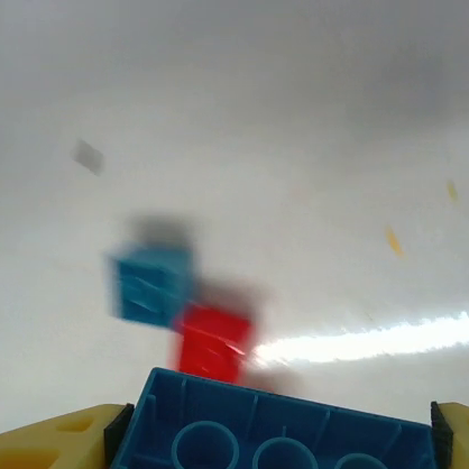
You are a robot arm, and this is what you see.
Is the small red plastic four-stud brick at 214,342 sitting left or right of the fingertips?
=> Left
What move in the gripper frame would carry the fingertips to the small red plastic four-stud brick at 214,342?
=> 0.028 metres to the left, 0.047 metres down, 0.095 metres forward
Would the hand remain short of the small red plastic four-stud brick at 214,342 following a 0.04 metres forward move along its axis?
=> Yes
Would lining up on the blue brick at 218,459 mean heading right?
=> No
